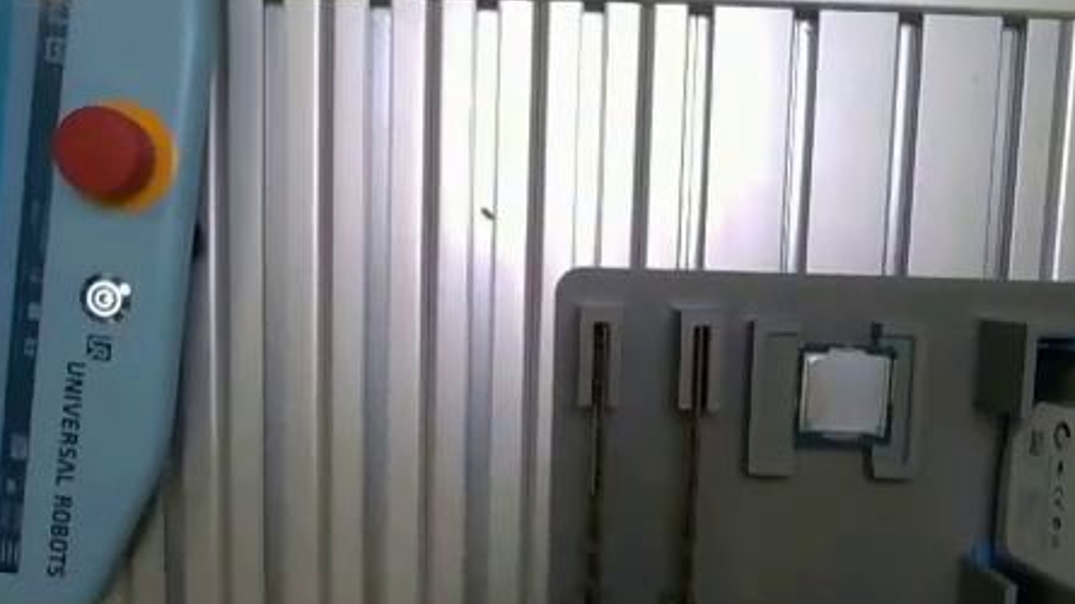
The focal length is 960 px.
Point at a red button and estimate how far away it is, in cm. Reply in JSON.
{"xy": [107, 155], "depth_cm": 30.8}
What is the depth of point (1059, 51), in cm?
35.6
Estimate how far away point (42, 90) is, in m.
0.325
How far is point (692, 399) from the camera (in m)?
0.342
